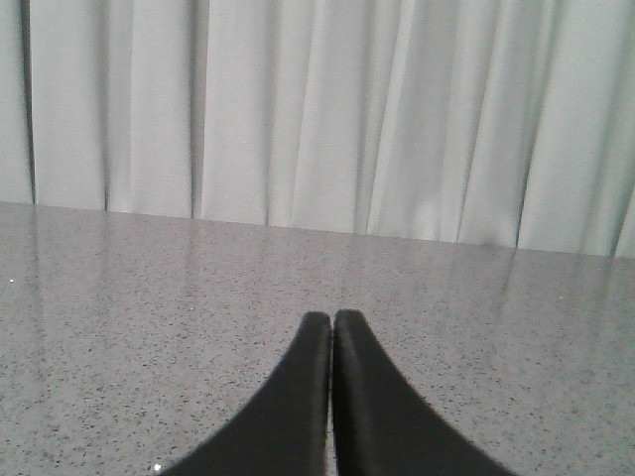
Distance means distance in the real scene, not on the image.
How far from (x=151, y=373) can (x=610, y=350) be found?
15.69 inches

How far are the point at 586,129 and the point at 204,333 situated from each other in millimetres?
620

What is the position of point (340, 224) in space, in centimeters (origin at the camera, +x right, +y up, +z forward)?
(5.5, -1.1, 76.1)

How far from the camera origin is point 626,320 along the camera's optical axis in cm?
52.1

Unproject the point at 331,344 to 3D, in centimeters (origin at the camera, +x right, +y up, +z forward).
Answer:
(0.5, -2.6, 9.9)

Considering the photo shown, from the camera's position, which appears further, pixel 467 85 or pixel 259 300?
pixel 467 85

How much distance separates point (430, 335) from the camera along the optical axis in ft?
1.465

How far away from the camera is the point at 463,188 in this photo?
75.6 centimetres

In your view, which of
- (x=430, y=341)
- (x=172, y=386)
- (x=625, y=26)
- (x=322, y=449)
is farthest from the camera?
(x=625, y=26)

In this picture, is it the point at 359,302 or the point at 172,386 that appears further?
the point at 359,302

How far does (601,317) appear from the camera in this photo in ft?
1.711

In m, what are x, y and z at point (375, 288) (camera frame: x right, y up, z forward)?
(0.078, -0.079, 0.548)

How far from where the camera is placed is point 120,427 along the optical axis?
0.295 meters

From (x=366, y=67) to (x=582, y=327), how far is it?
0.438 metres

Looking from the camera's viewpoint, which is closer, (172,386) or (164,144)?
(172,386)

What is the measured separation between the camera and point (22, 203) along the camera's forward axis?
0.749 metres

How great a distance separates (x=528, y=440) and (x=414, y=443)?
0.303m

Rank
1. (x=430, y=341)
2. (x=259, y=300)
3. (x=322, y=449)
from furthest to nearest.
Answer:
1. (x=259, y=300)
2. (x=430, y=341)
3. (x=322, y=449)

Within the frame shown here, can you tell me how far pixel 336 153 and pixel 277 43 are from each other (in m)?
0.180

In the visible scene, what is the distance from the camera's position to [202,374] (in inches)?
14.02

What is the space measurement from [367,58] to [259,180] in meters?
0.240

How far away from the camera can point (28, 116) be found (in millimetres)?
724

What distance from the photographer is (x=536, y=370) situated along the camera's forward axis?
0.403m
